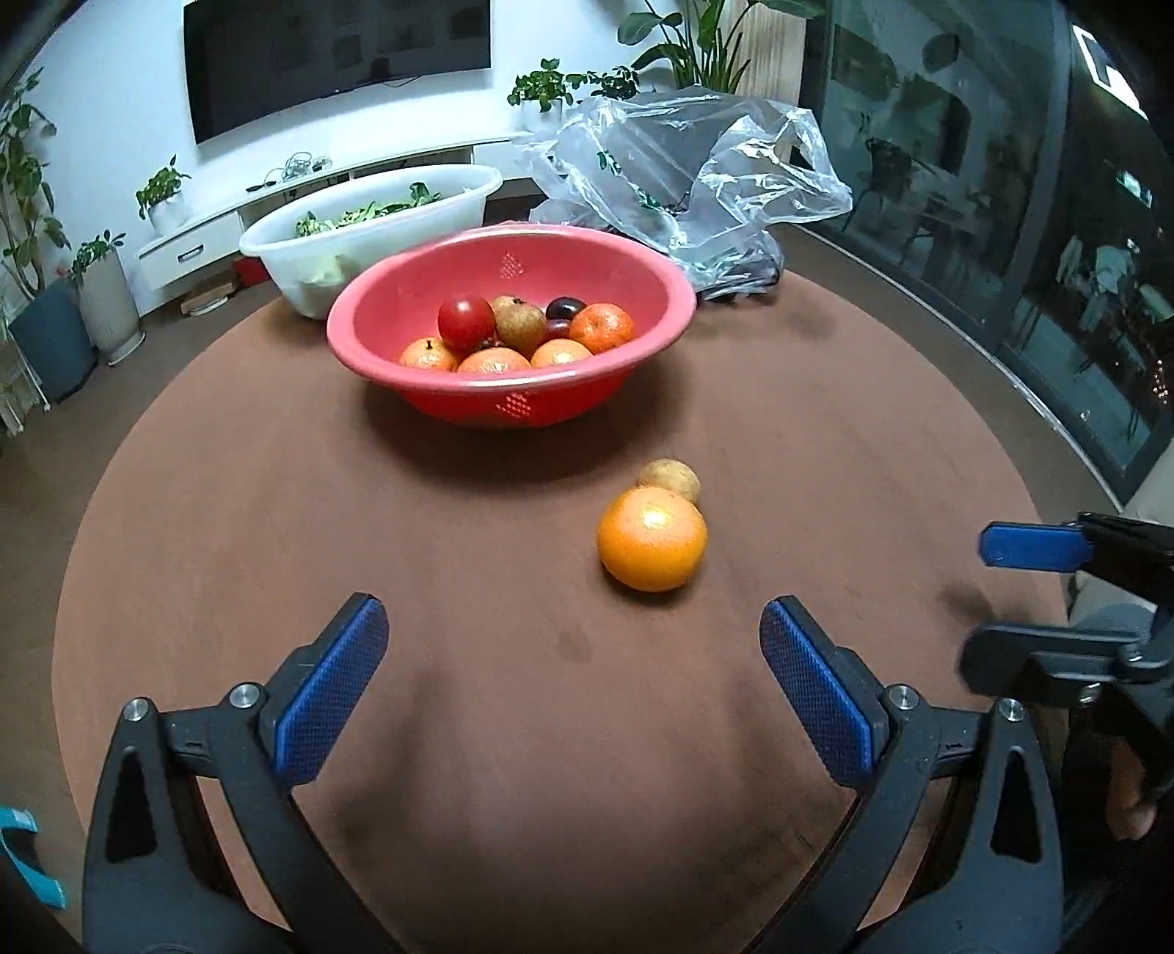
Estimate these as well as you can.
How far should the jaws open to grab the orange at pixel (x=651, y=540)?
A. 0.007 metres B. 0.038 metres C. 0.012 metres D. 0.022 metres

B

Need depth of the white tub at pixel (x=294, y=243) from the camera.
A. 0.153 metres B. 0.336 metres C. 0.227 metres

C

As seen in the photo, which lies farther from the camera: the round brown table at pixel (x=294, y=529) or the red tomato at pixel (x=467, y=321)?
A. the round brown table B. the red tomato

B

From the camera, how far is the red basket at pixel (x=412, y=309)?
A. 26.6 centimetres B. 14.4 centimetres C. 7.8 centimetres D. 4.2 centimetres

A

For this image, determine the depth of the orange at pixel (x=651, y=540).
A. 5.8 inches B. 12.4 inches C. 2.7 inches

A

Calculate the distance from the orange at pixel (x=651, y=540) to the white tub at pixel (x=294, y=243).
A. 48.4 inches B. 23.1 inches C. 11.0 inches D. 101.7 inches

C

